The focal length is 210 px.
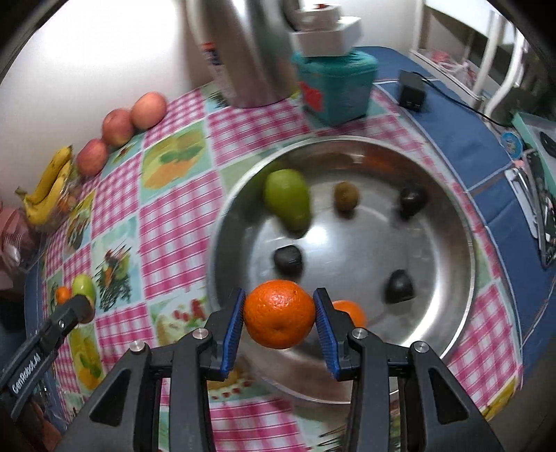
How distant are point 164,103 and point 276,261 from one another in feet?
1.154

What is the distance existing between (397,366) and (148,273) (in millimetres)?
242

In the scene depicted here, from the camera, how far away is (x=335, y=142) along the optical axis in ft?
0.599

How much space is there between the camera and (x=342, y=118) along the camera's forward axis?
217 millimetres

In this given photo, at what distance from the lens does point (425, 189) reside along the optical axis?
0.538 ft

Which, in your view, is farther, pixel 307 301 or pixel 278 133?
pixel 278 133

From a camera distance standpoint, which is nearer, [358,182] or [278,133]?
[358,182]

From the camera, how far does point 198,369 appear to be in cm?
5.8

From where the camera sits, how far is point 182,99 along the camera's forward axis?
1.047 ft

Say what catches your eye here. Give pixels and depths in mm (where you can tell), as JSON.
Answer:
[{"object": "small kiwi", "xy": [346, 196], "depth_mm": 174}, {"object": "green mango", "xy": [287, 198], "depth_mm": 170}, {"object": "steel bowl", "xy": [462, 223]}, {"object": "small orange", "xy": [351, 311]}]

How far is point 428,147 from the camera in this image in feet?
0.652

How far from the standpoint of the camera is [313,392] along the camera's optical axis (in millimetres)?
124

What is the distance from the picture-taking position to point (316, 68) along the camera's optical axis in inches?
6.30

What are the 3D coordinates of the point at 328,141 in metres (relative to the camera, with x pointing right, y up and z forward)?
(0.048, 0.092, 0.183)

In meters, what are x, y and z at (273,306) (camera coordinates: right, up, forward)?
(-0.002, -0.032, 0.099)

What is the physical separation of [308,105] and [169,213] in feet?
0.722

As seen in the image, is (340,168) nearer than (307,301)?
No

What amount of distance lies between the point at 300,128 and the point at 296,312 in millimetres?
218
